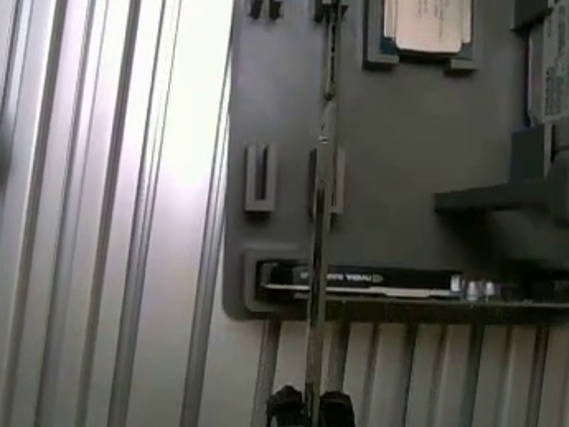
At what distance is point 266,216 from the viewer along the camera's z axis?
0.36 meters

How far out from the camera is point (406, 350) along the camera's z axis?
0.37 metres

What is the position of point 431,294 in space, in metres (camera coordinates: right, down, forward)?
(0.066, 0.036, 0.293)

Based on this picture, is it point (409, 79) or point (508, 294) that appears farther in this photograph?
point (409, 79)

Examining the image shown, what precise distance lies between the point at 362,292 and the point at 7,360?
7.62 inches

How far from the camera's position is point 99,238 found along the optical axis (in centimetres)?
34.9

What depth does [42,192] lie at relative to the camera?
1.130 feet

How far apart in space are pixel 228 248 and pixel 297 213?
1.67 inches

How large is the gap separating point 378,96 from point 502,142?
3.03 inches

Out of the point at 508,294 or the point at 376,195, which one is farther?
the point at 376,195

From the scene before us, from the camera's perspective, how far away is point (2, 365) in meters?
0.34

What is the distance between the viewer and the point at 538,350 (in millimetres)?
382

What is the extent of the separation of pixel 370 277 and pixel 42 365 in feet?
0.60

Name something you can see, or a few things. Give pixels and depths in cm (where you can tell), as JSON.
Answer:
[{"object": "square silver processor chip", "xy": [421, 12], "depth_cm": 36.1}, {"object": "ram", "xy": [314, 238]}, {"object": "metal bracket", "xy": [454, 287], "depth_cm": 29.7}]

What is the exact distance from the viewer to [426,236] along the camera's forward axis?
36.9 centimetres

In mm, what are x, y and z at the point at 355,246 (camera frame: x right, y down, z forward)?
(39, 18, 363)

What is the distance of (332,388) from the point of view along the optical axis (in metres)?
0.36

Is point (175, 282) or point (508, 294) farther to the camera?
point (175, 282)
